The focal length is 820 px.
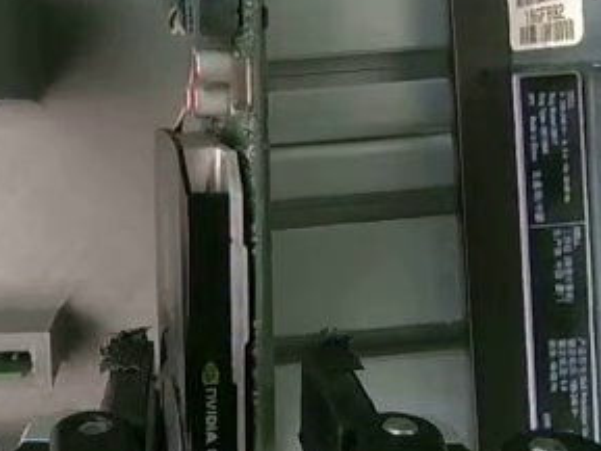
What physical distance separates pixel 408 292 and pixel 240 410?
10.5cm

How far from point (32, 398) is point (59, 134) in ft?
0.244

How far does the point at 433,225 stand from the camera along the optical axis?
245 mm

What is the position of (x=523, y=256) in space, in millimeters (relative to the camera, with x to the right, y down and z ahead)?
(59, 8, 234)

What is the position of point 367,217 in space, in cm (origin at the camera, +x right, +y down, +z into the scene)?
(1.9, -0.3, 24.2)

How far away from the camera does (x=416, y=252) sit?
0.246 m

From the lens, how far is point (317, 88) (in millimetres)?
234

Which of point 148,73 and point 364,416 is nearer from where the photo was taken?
point 364,416

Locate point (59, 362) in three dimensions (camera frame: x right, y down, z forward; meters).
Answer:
(-0.065, 0.037, 0.218)

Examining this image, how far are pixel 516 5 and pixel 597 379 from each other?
0.104m

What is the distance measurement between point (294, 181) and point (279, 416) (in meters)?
0.068

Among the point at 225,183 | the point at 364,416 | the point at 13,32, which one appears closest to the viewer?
the point at 364,416

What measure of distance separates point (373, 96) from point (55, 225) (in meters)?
0.097

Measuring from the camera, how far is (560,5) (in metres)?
0.195

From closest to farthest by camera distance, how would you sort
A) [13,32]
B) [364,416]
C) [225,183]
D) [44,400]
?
1. [364,416]
2. [225,183]
3. [13,32]
4. [44,400]

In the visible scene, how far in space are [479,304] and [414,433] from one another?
132 millimetres

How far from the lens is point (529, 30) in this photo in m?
0.212

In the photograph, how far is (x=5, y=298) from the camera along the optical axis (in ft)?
0.733

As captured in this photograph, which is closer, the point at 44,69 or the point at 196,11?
the point at 196,11

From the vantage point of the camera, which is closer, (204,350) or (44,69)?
(204,350)

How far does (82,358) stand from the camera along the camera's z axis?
229 millimetres

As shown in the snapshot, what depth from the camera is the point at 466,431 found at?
255 millimetres

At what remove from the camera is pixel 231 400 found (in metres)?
0.152
